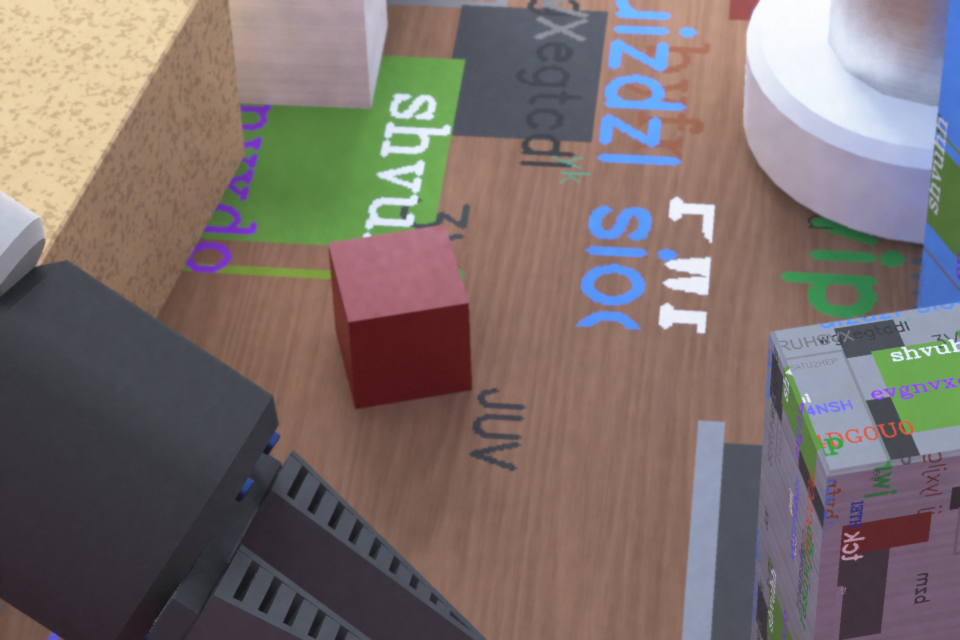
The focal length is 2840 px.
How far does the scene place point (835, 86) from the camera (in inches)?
31.62

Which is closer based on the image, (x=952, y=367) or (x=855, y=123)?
(x=952, y=367)

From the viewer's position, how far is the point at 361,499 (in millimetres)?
739

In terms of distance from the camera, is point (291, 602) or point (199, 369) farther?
point (199, 369)

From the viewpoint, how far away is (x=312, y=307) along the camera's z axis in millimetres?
793

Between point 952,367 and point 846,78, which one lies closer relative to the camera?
point 952,367

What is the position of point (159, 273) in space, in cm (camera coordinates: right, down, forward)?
(-8.9, -1.3, 78.6)

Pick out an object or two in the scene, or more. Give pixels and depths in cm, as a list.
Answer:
- cube (401, 316): 74.4 cm

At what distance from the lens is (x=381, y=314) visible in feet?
2.437

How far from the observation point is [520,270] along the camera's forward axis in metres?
0.802

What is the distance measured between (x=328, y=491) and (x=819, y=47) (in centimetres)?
27.3

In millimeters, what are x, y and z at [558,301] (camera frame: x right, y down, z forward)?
(22, -5, 792)

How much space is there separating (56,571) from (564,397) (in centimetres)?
26.1

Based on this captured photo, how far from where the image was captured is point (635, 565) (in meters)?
0.719

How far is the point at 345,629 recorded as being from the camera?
54.6 centimetres

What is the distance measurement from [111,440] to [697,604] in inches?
8.91

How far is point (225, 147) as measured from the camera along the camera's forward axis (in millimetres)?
823

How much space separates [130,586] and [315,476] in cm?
9.1
